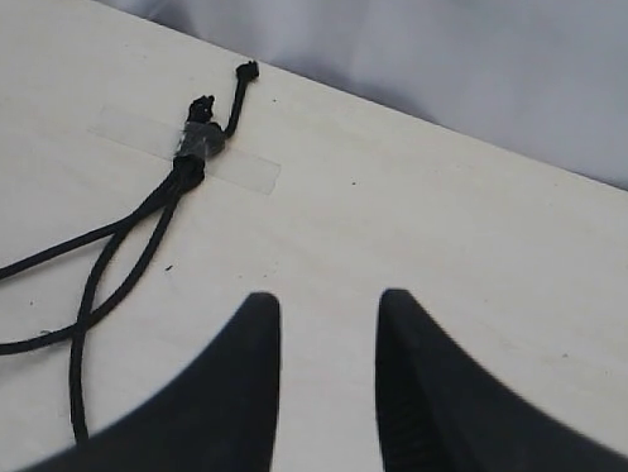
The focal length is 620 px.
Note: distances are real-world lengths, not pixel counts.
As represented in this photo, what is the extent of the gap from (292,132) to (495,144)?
0.559ft

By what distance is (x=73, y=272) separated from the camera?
1.276 feet

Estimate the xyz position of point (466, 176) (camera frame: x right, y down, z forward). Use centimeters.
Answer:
(12.0, -4.7, 48.8)

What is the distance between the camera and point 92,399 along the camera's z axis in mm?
350

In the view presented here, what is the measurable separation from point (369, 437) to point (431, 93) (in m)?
0.273

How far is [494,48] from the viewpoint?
448 mm

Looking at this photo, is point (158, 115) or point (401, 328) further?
point (158, 115)

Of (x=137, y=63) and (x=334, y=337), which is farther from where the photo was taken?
(x=137, y=63)

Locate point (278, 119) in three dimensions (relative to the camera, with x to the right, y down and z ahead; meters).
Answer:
(-0.028, -0.093, 0.490)

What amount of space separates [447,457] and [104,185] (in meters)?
0.399

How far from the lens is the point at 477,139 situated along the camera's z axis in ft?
1.683

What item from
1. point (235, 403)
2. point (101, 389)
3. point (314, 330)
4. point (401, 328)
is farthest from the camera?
point (314, 330)

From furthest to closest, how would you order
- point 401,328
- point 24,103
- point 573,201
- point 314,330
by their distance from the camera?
1. point 573,201
2. point 24,103
3. point 314,330
4. point 401,328

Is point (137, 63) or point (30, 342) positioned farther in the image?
point (137, 63)

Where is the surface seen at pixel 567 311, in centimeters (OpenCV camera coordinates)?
(17.3, 5.1, 43.2)

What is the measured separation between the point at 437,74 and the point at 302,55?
114 millimetres

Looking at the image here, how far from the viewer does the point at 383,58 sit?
1.606 feet

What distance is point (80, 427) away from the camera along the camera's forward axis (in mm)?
339

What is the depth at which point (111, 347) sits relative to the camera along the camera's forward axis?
367 mm

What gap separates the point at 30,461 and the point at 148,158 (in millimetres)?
209

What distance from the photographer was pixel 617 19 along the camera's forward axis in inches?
15.78

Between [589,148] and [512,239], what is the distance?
0.343 ft

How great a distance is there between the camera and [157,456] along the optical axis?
0.064m
